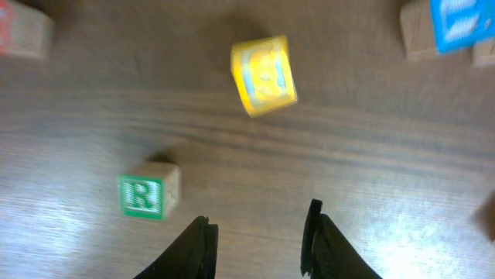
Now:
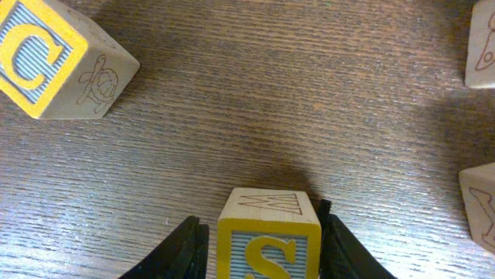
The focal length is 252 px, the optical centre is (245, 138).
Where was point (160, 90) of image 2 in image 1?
out of view
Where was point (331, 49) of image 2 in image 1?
out of view
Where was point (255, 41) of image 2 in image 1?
out of view
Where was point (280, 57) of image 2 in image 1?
out of view
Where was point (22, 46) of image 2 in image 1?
out of view
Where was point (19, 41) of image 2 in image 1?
out of view
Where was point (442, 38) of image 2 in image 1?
out of view
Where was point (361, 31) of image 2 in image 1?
out of view
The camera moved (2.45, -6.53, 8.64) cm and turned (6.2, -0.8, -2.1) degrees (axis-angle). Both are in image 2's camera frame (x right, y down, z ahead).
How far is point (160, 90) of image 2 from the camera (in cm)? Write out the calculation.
Match in image 1: out of view, so can't triangulate
Estimated depth ≈ 10.4 cm
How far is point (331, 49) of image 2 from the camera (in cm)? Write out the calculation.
Match in image 1: out of view, so can't triangulate
Estimated depth ≈ 9.6 cm
